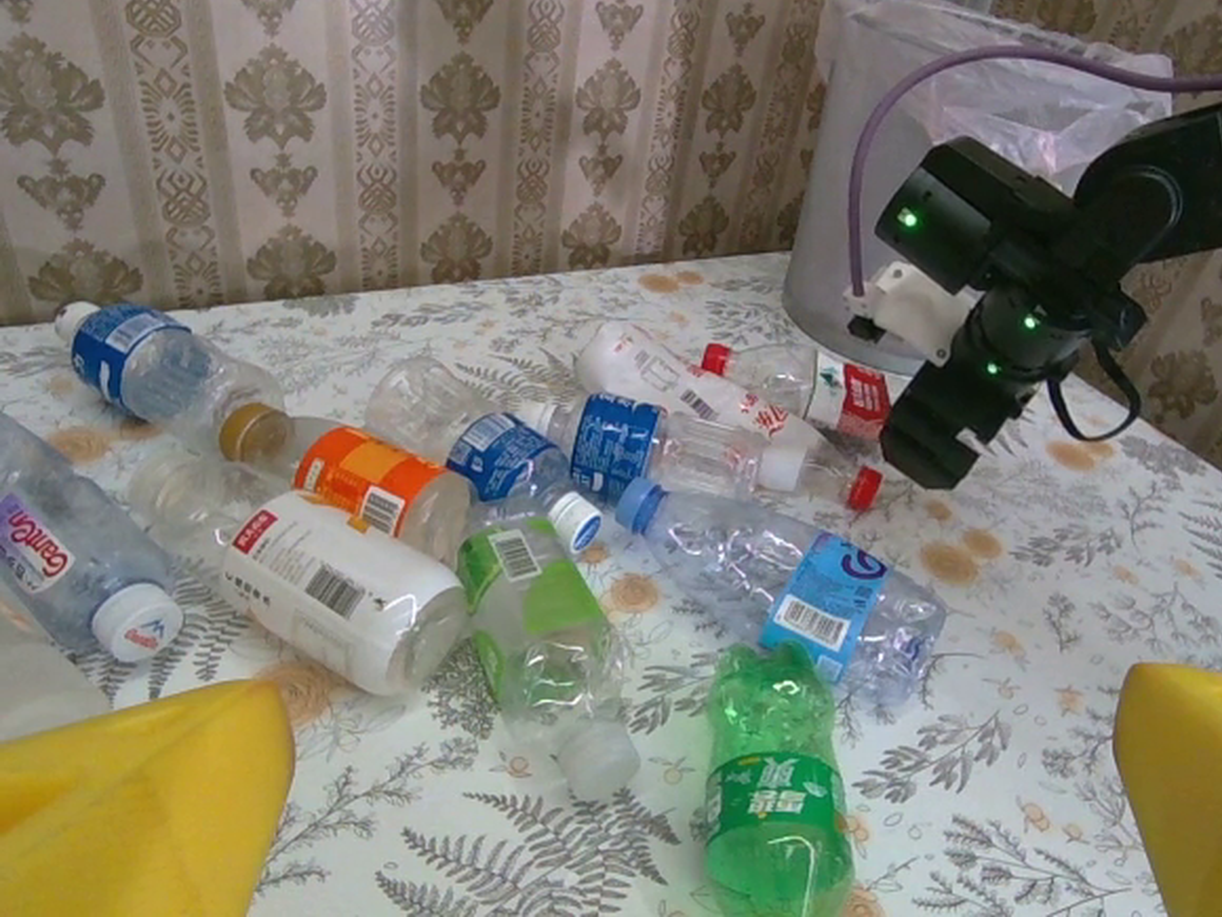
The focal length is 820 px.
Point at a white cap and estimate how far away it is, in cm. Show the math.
Position in the image: (138, 620)
Endpoints: (111, 597), (161, 647)
Apparent size = sqrt((161 - 111)**2 + (647 - 597)**2) = 71 px
True size ~ 3.2 cm
Depth = focal length * true size / apparent size = 820 * 3.2 / 71 = 37.0 cm
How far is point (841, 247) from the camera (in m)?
0.730
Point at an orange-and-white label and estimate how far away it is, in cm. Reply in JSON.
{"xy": [371, 479], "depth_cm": 43.7}
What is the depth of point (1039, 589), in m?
0.551
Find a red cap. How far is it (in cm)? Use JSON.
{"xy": [869, 479], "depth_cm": 57.2}
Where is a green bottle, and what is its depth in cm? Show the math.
Position in the image: (780, 854)
Endpoints: (708, 779), (839, 779)
Apparent size = 839 - 708 = 131 px
True size ~ 5.5 cm
Depth = focal length * true size / apparent size = 820 * 5.5 / 131 = 34.4 cm
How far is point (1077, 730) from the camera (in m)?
0.460
